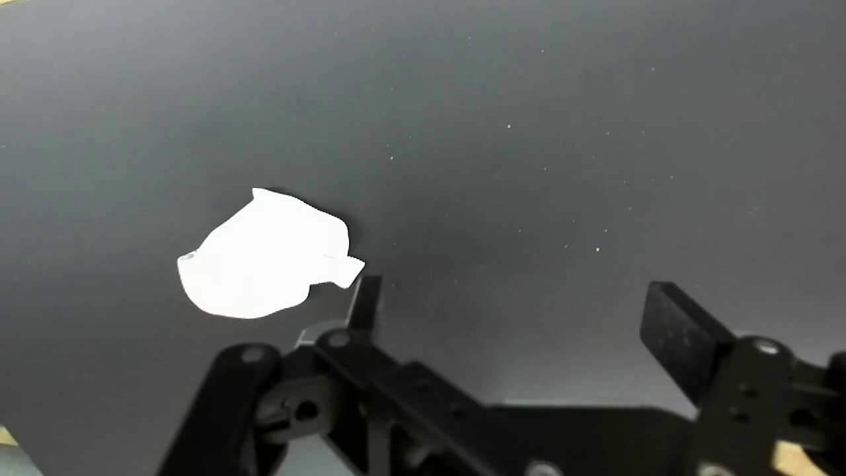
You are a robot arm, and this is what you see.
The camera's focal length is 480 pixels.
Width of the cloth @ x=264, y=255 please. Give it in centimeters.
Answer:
11.7 cm
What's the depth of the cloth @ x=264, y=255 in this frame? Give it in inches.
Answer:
19.4 in
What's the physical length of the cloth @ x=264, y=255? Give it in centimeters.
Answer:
16.5 cm
